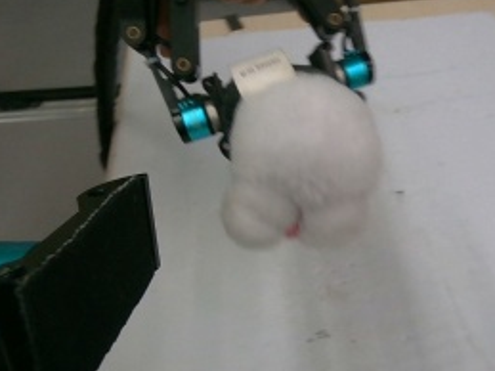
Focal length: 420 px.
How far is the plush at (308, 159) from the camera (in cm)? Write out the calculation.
Real size ≈ 4.2 cm
Endpoints: (232, 159), (381, 159)
Apparent size = 381 - 232 = 149 px
Distance from the camera = focal length · real size / apparent size = 420 · 4.2 / 149 = 11.8 cm
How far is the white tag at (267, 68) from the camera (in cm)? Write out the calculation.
Real size ≈ 1.7 cm
Endpoints: (235, 84), (287, 60)
Apparent size = √((287 - 235)² + (84 - 60)²) = 57 px
Distance from the camera = focal length · real size / apparent size = 420 · 1.7 / 57 = 12.5 cm
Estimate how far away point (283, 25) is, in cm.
58.2
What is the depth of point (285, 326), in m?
0.292
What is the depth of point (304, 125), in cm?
10.9
